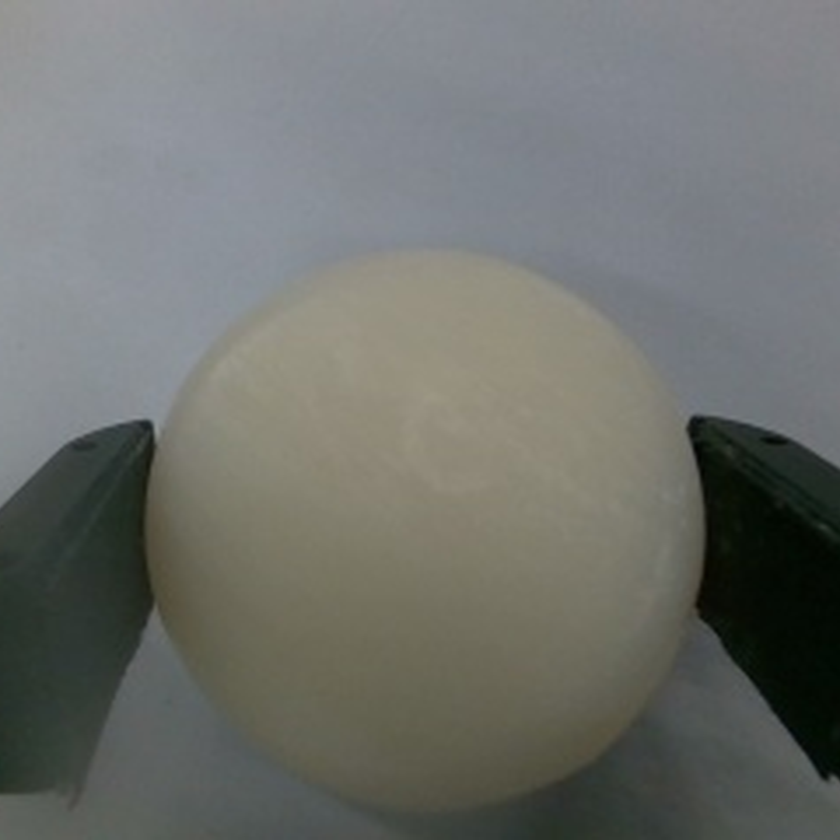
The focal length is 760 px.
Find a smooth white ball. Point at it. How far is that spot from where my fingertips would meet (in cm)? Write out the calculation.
Where the fingertips would meet: at (412, 463), depth ≈ 11.2 cm
Smooth white ball: at (428, 512), depth ≈ 7.3 cm
Ahead = object depth - fingertip depth = 7.3 - 11.2 = -3.9 cm
Right of the fingertips ≈ -0.2 cm
Down from the fingertips ≈ 0.2 cm
Distance = sqrt(ahead^2 + right^2 + down^2) = sqrt((-3.9)^2 + (-0.2)^2 + 0.2^2) = 3.9 cm
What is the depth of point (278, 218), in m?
0.14
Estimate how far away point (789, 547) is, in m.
0.07
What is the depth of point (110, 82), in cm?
14.5
